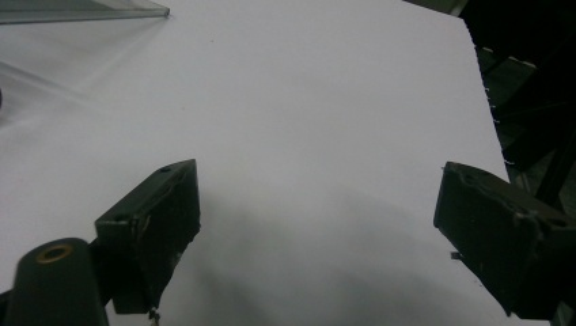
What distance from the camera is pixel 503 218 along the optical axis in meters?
0.069

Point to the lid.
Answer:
(82,11)

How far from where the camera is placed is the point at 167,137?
14.6 cm

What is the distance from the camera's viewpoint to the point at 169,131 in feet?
0.488

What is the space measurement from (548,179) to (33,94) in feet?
4.405

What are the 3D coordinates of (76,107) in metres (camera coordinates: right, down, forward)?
(-0.105, -0.028, 0.146)

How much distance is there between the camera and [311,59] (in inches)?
8.60

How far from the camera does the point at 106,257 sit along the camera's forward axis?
6.1 cm

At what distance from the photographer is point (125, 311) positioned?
6.5cm

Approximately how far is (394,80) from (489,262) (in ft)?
0.569

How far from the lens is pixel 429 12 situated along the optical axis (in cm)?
32.2

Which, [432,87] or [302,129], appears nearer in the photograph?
[302,129]

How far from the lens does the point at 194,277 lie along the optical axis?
0.108 metres

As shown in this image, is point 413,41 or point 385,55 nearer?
point 385,55

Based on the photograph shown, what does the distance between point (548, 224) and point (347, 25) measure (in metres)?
0.248

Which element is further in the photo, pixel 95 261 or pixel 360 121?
pixel 360 121

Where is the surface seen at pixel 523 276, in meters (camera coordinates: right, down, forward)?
(0.052, 0.025, 0.064)

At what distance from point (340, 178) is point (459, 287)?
0.228ft
